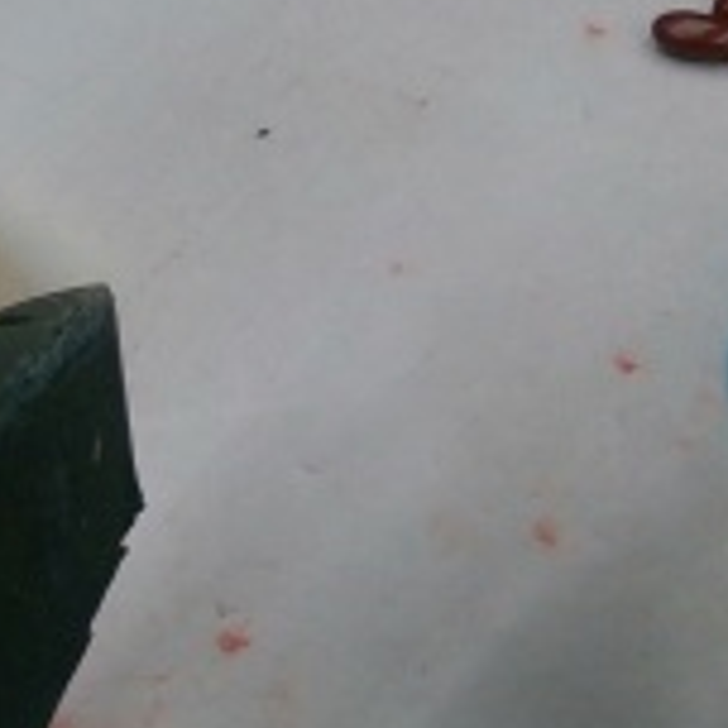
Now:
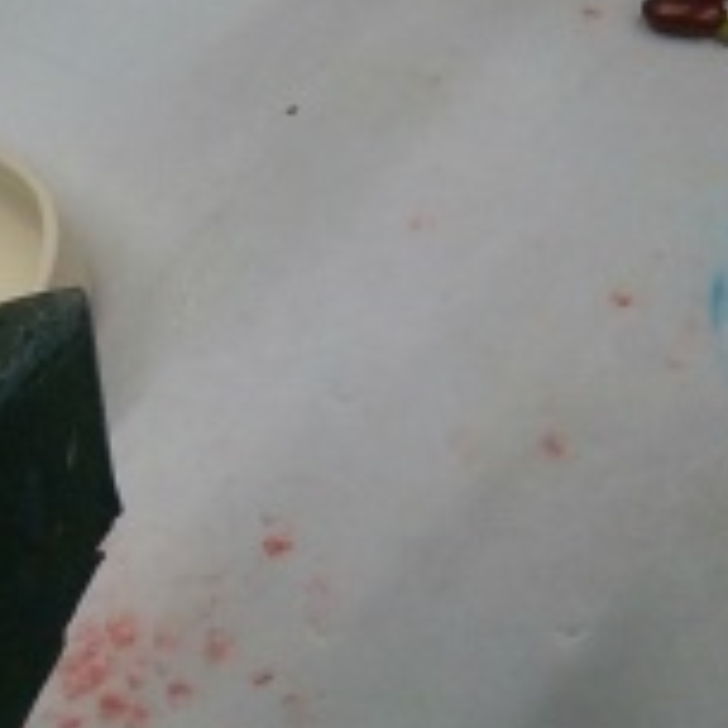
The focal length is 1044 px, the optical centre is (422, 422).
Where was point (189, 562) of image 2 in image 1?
[132, 658]
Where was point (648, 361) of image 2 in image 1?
[656, 438]
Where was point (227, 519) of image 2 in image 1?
[177, 608]
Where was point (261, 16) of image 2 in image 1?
[232, 25]
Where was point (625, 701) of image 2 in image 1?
out of view
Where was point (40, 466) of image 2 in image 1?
on the gripper
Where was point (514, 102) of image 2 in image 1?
[509, 132]
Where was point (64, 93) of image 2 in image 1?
[14, 105]
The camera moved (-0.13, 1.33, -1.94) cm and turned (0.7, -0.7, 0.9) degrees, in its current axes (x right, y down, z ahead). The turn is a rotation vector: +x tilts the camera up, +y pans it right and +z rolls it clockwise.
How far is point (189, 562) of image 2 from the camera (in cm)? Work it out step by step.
In image 1: (132, 658)
Lens distortion: small
Corrected for the turn = (132, 658) rotated by (-0.7, 0.7, -0.9) degrees = (149, 675)
Disparity in y = 675 - 562 = 113 px
Pixels from centre = 675 - 422 = 253 px
Depth = (focal length * move down - pixels from centre * move ahead) / disparity = (1044 * 1.33 - 253 * (-1.94)) / 113 = (1388.52 - (-490.82)) / 113 = 1879.34 / 113 = 16.6 cm
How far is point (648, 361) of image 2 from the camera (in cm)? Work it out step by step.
In image 1: (656, 438)
Lens distortion: small
Corrected for the turn = (656, 438) rotated by (-0.7, 0.7, -0.9) degrees = (670, 447)
Disparity in y = 447 - 361 = 86 px
Pixels from centre = 447 - 422 = 25 px
Depth = (focal length * move down - pixels from centre * move ahead) / disparity = (1044 * 1.33 - 25 * (-1.94)) / 86 = (1388.52 - (-48.5)) / 86 = 1437.02 / 86 = 16.7 cm
